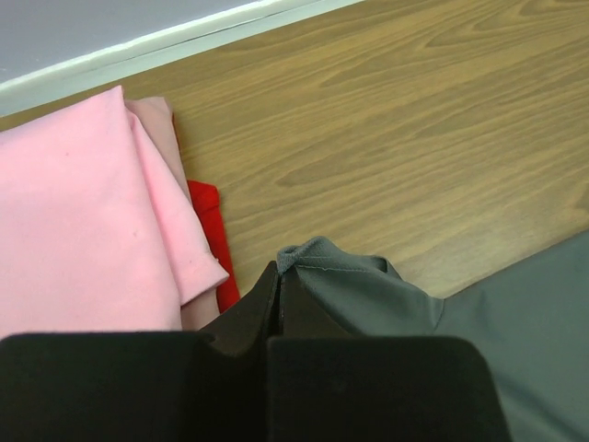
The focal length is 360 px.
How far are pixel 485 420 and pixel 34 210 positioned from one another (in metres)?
0.253

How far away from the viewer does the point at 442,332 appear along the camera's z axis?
0.786 ft

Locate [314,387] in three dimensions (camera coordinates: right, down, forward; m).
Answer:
(0.001, 0.014, 0.030)

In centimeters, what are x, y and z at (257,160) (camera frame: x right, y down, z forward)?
(-3.1, -5.0, 27.9)

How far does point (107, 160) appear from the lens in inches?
8.86

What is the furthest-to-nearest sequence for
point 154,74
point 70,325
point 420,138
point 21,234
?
point 154,74 → point 420,138 → point 21,234 → point 70,325

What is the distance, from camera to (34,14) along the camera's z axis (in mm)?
268

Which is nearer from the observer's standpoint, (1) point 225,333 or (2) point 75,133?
(1) point 225,333

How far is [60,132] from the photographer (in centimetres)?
23.5

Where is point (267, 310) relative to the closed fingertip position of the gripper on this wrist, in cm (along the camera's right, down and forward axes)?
(-0.1, 0.3, -5.5)

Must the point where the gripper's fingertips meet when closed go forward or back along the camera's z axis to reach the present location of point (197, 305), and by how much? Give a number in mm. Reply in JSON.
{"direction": "forward", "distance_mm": 61}

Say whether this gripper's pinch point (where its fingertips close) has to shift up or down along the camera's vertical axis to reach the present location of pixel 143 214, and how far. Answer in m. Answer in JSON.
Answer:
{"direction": "up", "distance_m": 0.025}

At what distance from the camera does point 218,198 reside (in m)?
0.261

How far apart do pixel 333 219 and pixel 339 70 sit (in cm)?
13.1

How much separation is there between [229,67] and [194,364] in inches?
12.12

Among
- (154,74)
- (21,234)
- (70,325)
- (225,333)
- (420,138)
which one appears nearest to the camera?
(225,333)

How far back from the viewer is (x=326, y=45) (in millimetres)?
307

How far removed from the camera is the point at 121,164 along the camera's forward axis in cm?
22.4

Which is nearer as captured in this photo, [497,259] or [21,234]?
[21,234]

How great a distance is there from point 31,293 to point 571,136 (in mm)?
382

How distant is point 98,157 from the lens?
8.93 inches

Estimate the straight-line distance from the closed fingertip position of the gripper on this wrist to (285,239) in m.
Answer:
0.112

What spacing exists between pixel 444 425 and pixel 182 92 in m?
0.316

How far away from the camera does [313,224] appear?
0.863 ft

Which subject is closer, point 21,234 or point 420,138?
point 21,234

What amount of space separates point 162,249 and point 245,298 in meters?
0.117

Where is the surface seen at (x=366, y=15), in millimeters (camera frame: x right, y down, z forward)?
(62, -186, 316)
